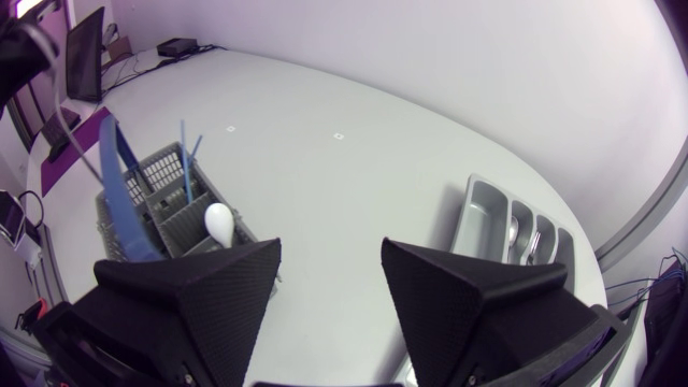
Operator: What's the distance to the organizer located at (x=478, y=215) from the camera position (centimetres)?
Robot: 38.7 cm.
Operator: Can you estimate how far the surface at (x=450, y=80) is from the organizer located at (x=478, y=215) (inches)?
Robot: 14.5 in.
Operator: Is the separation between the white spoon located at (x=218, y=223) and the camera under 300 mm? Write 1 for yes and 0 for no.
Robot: 1
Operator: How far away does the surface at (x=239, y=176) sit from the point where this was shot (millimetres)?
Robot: 405 mm.
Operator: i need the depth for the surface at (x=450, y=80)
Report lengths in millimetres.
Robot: 550 mm.
